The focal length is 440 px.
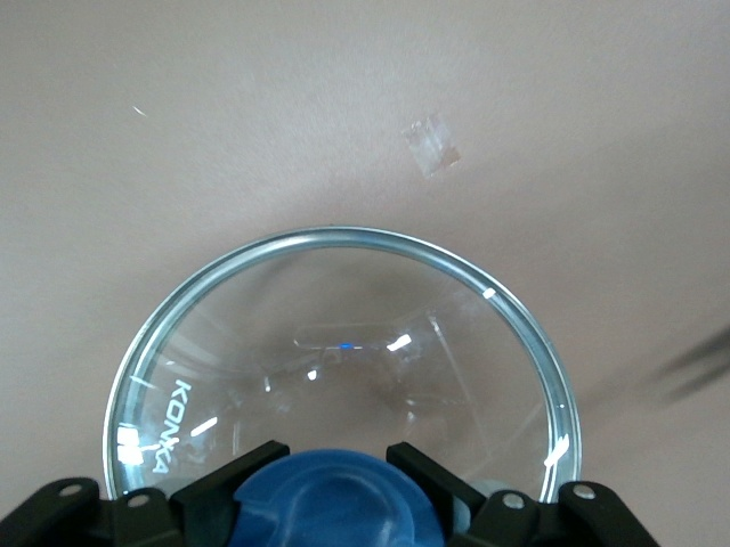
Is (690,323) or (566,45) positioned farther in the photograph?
(690,323)

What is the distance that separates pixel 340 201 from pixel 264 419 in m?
0.131

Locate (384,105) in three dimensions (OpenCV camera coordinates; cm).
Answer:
(0.9, -9.6, 24.3)

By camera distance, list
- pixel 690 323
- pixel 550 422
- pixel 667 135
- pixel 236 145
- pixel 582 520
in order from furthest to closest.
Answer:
pixel 690 323
pixel 667 135
pixel 236 145
pixel 550 422
pixel 582 520

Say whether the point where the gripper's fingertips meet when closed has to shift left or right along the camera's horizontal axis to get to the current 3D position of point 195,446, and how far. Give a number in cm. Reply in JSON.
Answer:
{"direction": "left", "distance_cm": 6.4}

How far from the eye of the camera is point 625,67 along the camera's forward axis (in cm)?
25.2

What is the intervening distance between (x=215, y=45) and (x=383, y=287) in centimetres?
15.8

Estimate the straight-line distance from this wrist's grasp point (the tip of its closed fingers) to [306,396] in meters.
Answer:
0.098

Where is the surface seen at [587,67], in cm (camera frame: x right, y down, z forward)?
(12.5, -12.0, 25.0)

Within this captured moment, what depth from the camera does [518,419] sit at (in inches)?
10.60

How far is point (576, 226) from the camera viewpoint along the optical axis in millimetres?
265

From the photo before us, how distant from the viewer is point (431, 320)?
0.258 m

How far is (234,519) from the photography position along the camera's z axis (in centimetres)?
9.3

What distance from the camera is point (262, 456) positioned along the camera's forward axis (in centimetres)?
13.3

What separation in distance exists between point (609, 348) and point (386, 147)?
18.9 cm

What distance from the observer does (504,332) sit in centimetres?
26.0

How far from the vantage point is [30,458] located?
0.260 m

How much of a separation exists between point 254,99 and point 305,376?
0.157m

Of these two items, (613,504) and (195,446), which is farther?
(195,446)

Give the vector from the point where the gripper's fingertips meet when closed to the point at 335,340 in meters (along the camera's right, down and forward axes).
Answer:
(-0.009, -0.026, 0.093)

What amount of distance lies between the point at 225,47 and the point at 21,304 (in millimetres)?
182

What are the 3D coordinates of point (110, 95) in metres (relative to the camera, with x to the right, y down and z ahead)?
(-0.136, -0.097, 0.231)

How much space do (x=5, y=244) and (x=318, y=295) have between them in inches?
6.79

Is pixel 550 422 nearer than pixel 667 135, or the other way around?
pixel 550 422

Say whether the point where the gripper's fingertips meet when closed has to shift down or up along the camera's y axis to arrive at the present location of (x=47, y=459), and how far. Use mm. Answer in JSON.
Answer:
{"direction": "down", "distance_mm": 46}

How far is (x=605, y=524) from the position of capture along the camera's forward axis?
0.093 meters

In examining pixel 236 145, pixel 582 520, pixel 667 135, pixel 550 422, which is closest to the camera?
pixel 582 520
